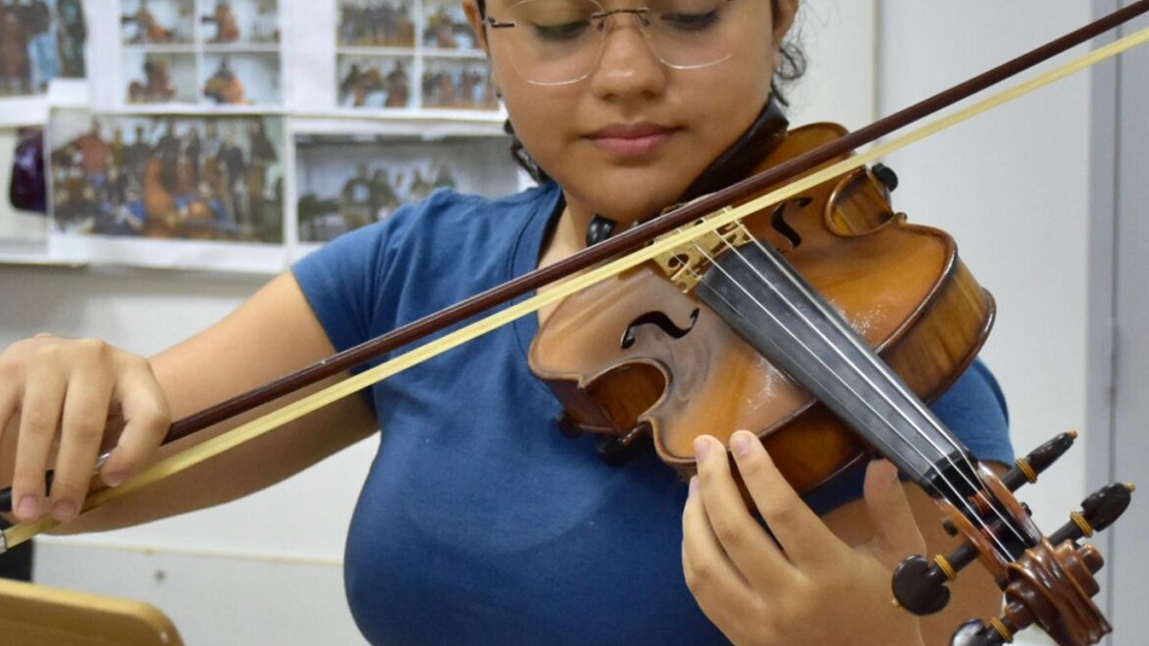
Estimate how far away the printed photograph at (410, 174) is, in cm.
252.5
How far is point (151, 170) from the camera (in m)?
2.594
